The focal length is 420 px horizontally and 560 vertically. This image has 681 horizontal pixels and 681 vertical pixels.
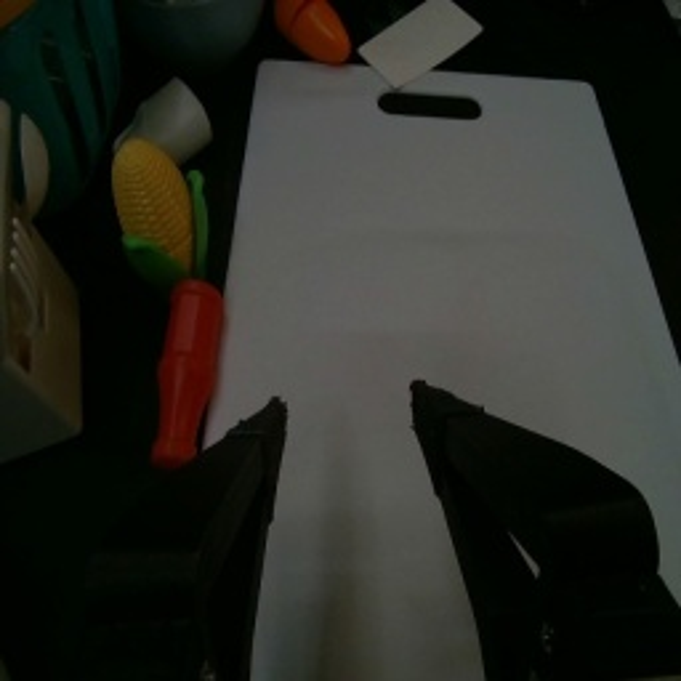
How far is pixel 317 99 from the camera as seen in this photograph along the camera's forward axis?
0.293 meters

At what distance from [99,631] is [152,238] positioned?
0.554 feet

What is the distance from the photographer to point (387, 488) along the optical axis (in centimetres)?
20.2

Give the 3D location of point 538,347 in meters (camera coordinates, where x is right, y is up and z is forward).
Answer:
(0.109, -0.001, 0.230)

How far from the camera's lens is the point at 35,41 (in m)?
0.189

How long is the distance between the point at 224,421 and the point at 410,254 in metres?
0.128

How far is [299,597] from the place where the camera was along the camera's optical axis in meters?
0.183

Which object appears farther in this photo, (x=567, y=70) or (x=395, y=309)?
(x=567, y=70)

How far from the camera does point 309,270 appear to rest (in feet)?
0.800

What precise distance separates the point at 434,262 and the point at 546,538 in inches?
7.63

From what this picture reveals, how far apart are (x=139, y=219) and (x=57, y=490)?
10.7 cm

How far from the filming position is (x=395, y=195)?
0.868ft

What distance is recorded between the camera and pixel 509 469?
0.078m

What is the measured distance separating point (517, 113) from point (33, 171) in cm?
29.6

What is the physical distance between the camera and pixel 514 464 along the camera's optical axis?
7.9 centimetres

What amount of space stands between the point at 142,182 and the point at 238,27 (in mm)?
128

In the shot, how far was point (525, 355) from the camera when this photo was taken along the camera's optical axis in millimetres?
228

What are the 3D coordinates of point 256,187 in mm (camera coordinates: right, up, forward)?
(-54, 74, 264)

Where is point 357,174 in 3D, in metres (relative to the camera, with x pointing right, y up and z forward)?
(0.010, 0.082, 0.270)

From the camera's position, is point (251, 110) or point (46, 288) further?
point (251, 110)
